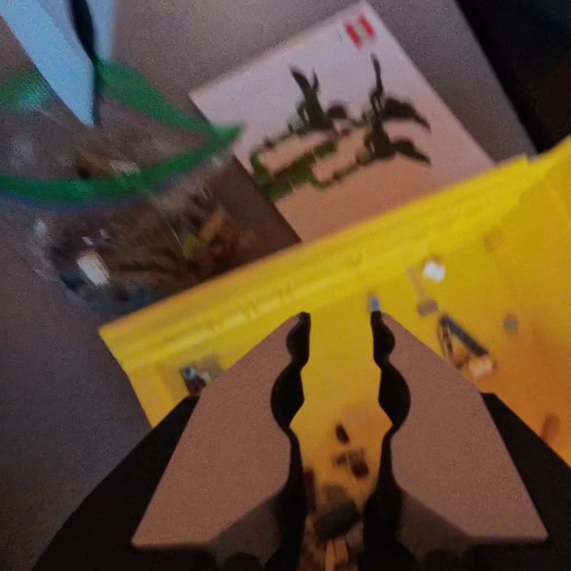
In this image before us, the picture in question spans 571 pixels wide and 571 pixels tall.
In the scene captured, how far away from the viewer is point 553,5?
14.45 inches

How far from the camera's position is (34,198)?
188 mm

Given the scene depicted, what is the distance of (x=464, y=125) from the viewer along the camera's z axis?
1.132ft

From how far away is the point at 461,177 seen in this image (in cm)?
32.9

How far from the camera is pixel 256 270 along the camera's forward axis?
19.9cm

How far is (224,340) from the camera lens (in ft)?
0.868

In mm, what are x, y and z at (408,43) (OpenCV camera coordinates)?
(113, -206, 369)

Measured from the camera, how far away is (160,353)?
0.235m

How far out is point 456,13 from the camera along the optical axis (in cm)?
38.0

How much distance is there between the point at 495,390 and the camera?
10.92 inches
